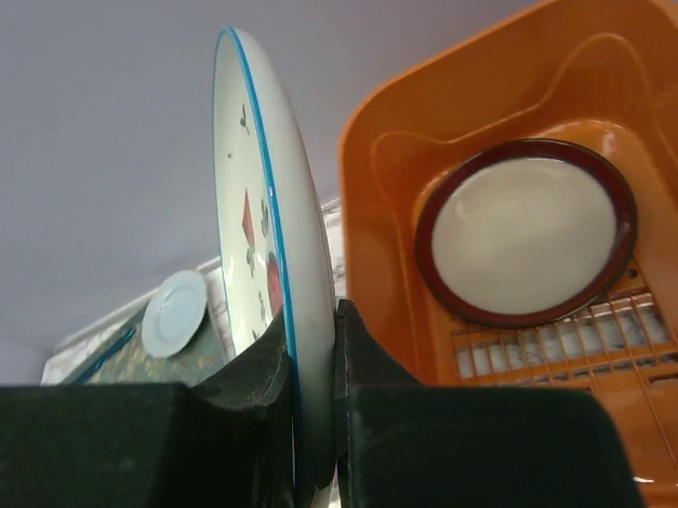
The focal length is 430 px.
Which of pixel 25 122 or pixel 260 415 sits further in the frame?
pixel 25 122

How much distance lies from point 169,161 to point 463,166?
0.364m

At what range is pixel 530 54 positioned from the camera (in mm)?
391

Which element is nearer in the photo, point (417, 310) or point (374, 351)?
point (374, 351)

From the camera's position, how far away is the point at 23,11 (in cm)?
37.4

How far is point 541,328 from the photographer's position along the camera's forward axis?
39.1cm

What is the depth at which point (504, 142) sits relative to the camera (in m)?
0.476

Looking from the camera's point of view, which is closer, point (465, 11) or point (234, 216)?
point (234, 216)

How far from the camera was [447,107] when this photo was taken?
1.434ft

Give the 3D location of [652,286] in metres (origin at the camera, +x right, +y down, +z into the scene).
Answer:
(0.266, 0.028, 0.355)

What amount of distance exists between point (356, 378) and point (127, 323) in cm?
80.3

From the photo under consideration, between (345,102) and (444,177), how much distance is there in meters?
0.149

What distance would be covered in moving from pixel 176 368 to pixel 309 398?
62.9 cm

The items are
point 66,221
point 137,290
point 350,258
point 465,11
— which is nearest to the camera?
point 350,258

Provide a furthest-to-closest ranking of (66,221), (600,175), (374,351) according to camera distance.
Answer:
(66,221) → (600,175) → (374,351)

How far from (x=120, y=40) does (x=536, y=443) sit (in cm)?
49.0

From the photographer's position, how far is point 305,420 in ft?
0.308

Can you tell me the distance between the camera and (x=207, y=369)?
2.035ft

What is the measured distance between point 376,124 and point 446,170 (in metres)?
0.114

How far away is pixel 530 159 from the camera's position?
442mm

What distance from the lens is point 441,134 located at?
0.467 metres

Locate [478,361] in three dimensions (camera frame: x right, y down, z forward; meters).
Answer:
(0.137, 0.106, 0.415)

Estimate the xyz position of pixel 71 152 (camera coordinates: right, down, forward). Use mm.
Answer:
(-323, -122, 508)
